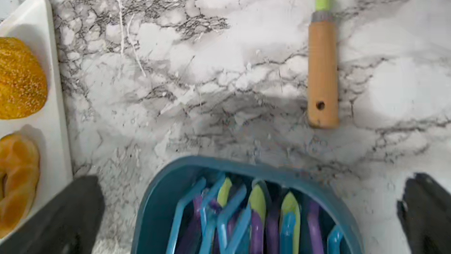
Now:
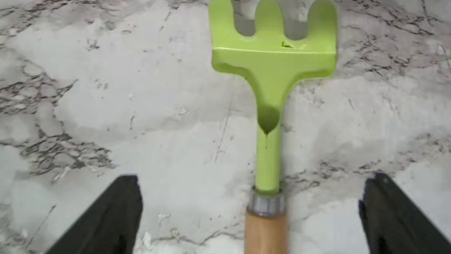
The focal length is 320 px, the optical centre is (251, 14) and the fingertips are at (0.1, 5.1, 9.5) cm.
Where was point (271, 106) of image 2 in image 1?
out of view
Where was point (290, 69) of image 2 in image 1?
out of view
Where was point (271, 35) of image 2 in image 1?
out of view
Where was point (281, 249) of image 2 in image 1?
[331, 42]
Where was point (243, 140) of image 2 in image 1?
out of view
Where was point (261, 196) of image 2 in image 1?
[318, 12]
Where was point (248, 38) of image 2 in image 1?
out of view
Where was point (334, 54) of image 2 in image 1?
out of view
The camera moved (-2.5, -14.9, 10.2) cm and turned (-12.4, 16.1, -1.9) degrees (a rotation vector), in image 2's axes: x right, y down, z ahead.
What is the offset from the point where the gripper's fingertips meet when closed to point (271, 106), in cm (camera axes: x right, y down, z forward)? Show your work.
Match in image 1: out of view, so can't triangulate
Depth by eye ≈ 18.0 cm
Right of the camera ≈ 1.1 cm
Down from the camera ≈ 4.8 cm
Offset = (right, down, depth) - fingertips = (1.1, 4.8, 18.0) - (0.1, 5.1, 9.5) = (1.0, -0.3, 8.5) cm
Is that point where the fingertips would close? no
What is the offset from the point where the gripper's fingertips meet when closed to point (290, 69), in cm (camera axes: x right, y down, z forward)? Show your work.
Match in image 1: out of view, so can't triangulate
Depth by eye ≈ 17.7 cm
Right of the camera ≈ 2.2 cm
Down from the camera ≈ 2.8 cm
Offset = (right, down, depth) - fingertips = (2.2, 2.8, 17.7) - (0.1, 5.1, 9.5) = (2.1, -2.3, 8.2) cm
Is that point where the fingertips would close? no
